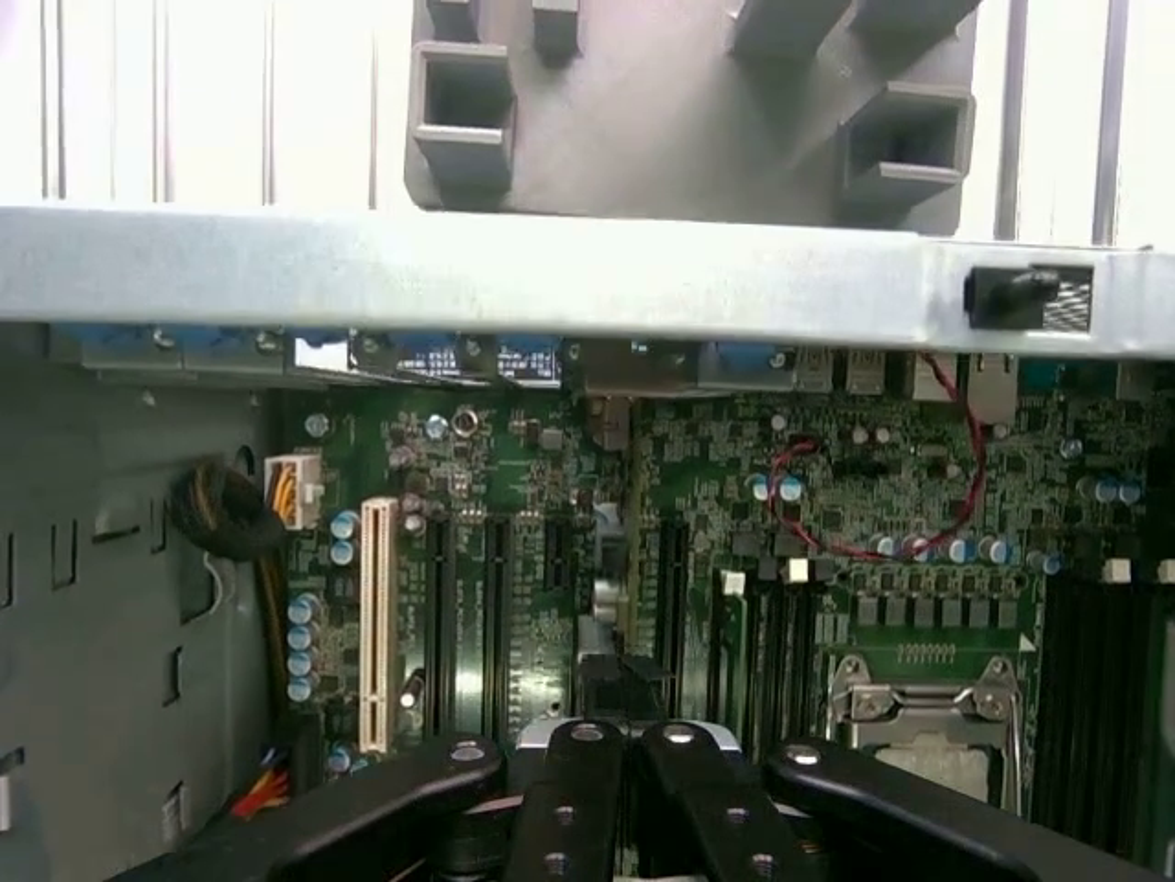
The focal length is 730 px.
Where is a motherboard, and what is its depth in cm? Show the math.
Pixel: (830, 579)
Edges: (288, 551), (1051, 588)
Span in the image = sqrt((1051 - 288)^2 + (588 - 551)^2) = 764 px
Actual span ≈ 27.7 cm
Depth = focal length * actual span / span in the image = 730 * 27.7 / 764 = 26.5 cm
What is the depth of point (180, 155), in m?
0.265
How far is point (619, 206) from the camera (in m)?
0.269
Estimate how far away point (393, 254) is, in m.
0.102
